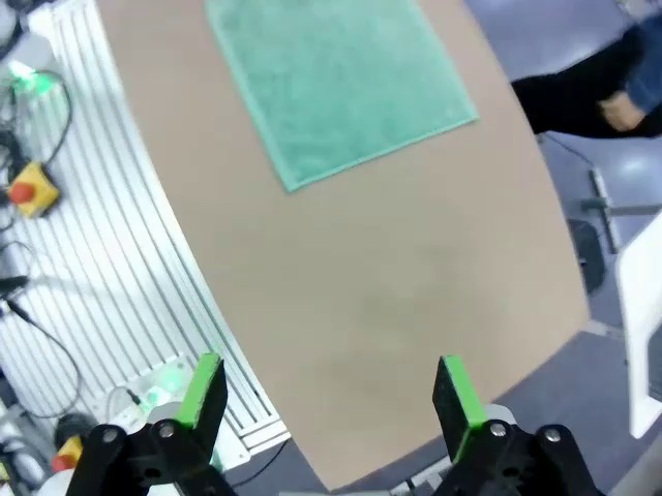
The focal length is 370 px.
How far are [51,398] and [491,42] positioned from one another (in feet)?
7.07

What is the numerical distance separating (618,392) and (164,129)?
2.71 metres

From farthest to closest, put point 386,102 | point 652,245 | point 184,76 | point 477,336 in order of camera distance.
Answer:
1. point 652,245
2. point 477,336
3. point 386,102
4. point 184,76

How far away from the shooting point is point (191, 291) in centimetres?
61.3

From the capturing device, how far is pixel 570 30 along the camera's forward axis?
166.4cm

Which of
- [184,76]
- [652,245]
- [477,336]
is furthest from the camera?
[652,245]

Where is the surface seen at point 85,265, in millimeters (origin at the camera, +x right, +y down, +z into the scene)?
(-445, 14, 573)

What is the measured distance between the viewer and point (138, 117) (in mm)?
457

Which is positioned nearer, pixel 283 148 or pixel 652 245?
pixel 283 148

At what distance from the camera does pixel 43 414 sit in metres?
0.56

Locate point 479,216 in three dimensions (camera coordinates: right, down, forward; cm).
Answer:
(23.3, -6.5, 56.2)

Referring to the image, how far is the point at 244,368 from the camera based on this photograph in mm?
636

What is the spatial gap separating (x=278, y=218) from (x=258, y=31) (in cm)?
29.0

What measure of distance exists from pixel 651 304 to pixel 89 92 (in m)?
1.33

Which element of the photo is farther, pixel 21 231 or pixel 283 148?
pixel 21 231

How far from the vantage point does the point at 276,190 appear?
0.50 meters

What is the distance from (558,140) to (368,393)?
175.7 centimetres

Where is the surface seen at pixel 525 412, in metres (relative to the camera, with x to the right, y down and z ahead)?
(1.008, 0.812, 1.657)

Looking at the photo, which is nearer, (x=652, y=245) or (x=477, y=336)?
(x=477, y=336)

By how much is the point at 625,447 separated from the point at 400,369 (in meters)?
2.80

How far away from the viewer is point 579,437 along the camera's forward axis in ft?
5.80

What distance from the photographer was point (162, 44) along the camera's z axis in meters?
0.46

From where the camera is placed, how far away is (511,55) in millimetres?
1565
